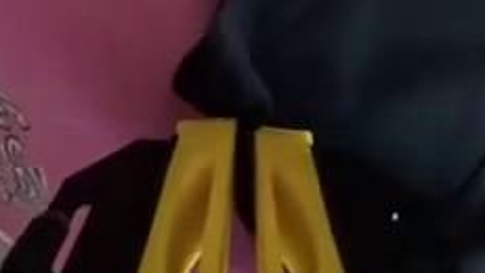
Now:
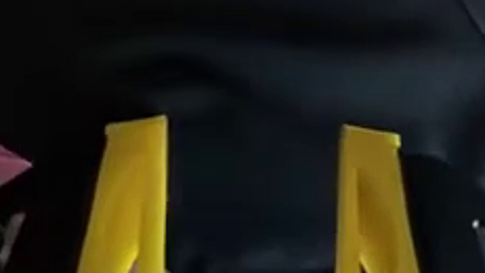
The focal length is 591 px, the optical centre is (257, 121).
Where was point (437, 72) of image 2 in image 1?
out of view
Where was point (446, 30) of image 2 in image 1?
out of view
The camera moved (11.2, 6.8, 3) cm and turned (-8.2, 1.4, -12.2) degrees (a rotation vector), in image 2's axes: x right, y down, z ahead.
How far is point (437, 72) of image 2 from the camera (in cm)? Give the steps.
Match in image 1: out of view, so can't triangulate
Depth by eye ≈ 28.9 cm
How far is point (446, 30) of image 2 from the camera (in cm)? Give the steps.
Match in image 1: out of view, so can't triangulate
Depth by eye ≈ 29.5 cm
